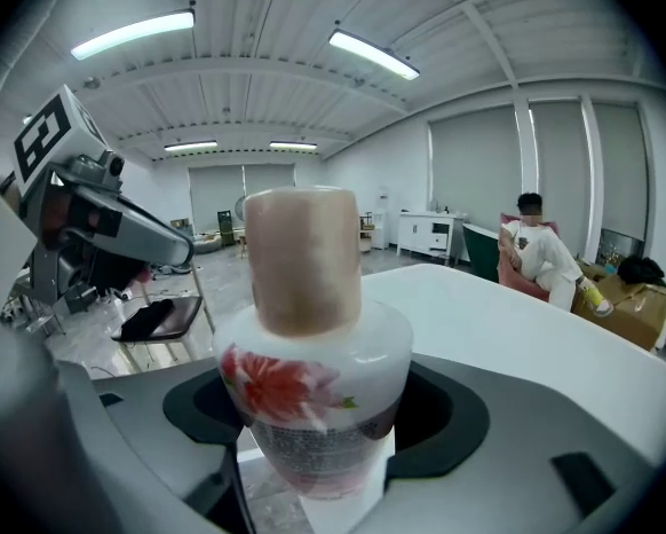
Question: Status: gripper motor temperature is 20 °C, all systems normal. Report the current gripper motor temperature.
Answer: The gripper motor temperature is 20 °C.

Question: In terms of distance to the camera, which is greater: the beige cap at x=304, y=266 or pixel x=457, y=170?
Answer: pixel x=457, y=170

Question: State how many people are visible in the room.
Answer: One person

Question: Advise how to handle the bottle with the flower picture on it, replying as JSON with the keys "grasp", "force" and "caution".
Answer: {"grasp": "hold it around the sides of the body", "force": "gentle to moderate", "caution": "keep it upright and avoid squeezing hard or pulling on the cap"}

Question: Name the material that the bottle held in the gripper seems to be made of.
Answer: Plastic

